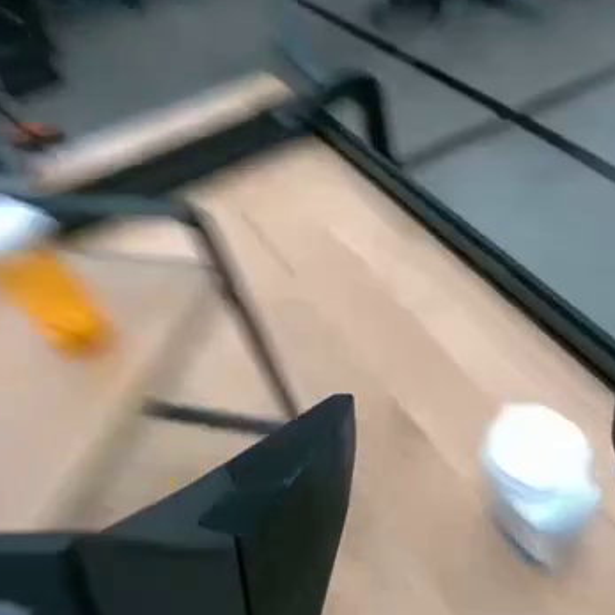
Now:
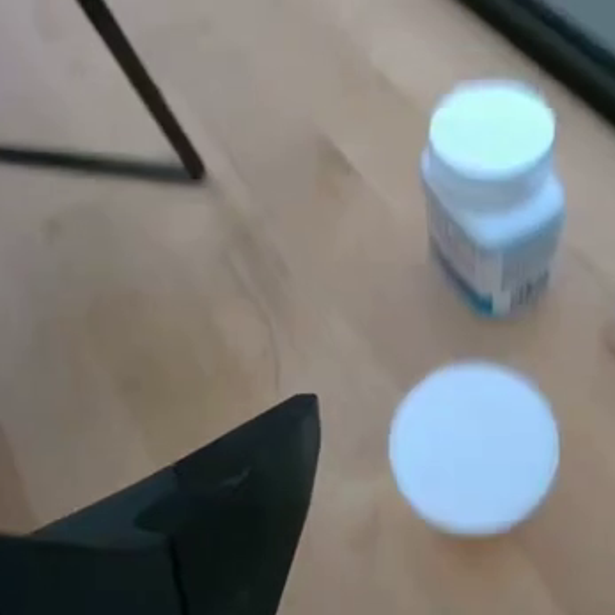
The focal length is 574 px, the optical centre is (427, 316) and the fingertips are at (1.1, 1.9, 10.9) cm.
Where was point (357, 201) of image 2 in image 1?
[426, 462]
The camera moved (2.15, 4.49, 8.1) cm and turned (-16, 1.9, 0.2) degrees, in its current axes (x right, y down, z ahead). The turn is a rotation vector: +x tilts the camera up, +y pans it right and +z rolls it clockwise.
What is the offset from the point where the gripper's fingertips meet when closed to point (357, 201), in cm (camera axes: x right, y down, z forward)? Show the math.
Same point in image 1: (426, 462)
Lens distortion: small
Corrected for the turn = (426, 462) rotated by (16, -1.9, -0.2) degrees = (407, 299)
Shift in y = 299 - 201 = 98 px
Pixels from centre = 299 - 316 = -17 px
Depth = (focal length * move down - pixels from centre * move ahead) / shift = (574 * 4.49 - (-17) * 8.1) / 98 = (2577.26 - (-137.7)) / 98 = 2714.96 / 98 = 27.7 cm
Right of the camera = (x - centre x) * depth / focal length = (357 - 427) * 27.7 / 574 = -3.4 cm
Down from the camera = (y - centre y) * depth / focal length = (201 - 316) * 27.7 / 574 = -5.5 cm
From the fingertips = (right, down, depth) - fingertips = (-3.4, -5.5, 27.7) - (1.1, 1.9, 10.9) = (-4.5, -7.4, 16.8) cm
Would closing now pinch that exact spot? no
